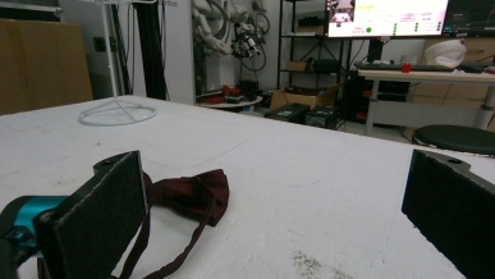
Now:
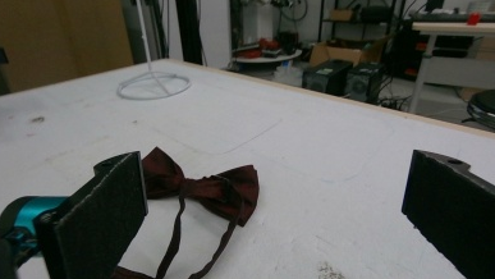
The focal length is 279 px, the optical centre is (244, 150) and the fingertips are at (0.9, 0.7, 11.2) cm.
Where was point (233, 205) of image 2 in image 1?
[204, 204]
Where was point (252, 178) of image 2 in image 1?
[222, 182]
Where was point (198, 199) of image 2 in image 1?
[168, 203]
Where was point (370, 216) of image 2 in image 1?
[338, 212]
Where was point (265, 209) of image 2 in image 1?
[236, 211]
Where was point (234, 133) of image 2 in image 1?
[202, 151]
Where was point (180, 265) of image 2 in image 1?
[149, 264]
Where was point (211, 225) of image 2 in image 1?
[181, 227]
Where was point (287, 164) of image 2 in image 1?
[255, 173]
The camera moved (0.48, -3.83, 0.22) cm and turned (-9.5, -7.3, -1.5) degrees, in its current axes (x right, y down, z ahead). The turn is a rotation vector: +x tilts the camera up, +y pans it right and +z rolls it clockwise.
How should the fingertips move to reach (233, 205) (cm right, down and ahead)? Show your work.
Same point in image 1: (204, 204)
Lens distortion: small
Without the rotation = (204, 204) rotated by (9.5, 7.3, 1.5) degrees = (240, 156)
Disparity in y = 156 - 205 = -49 px
Pixels from centre = 156 - 150 = 6 px
Depth = (focal length * move down - pixels from centre * move ahead) / disparity = (279 * (-3.83) - 6 * 0.22) / (-49) = (-1068.57 - 1.32) / (-49) = -1069.89 / (-49) = 21.8 cm
Right of the camera = (x - centre x) * depth / focal length = (233 - 244) * 21.8 / 279 = -0.9 cm
Down from the camera = (y - centre y) * depth / focal length = (205 - 150) * 21.8 / 279 = 4.3 cm
Offset = (right, down, depth) - fingertips = (-0.9, 4.3, 21.8) - (0.9, 0.7, 11.2) = (-1.8, 3.6, 10.6) cm
Between the fingers? no
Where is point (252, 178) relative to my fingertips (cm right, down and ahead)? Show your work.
Same point in image 1: (222, 182)
Lens distortion: small
Without the rotation = (222, 182) rotated by (9.5, 7.3, 1.5) degrees = (257, 135)
Disparity in y = 135 - 178 = -43 px
Pixels from centre = 135 - 150 = -15 px
Depth = (focal length * move down - pixels from centre * move ahead) / disparity = (279 * (-3.83) - (-15) * 0.22) / (-43) = (-1068.57 - (-3.3)) / (-43) = -1065.27 / (-43) = 24.8 cm
Right of the camera = (x - centre x) * depth / focal length = (252 - 244) * 24.8 / 279 = 0.7 cm
Down from the camera = (y - centre y) * depth / focal length = (178 - 150) * 24.8 / 279 = 2.5 cm
Offset = (right, down, depth) - fingertips = (0.7, 2.5, 24.8) - (0.9, 0.7, 11.2) = (-0.2, 1.8, 13.6) cm
Between the fingers? no
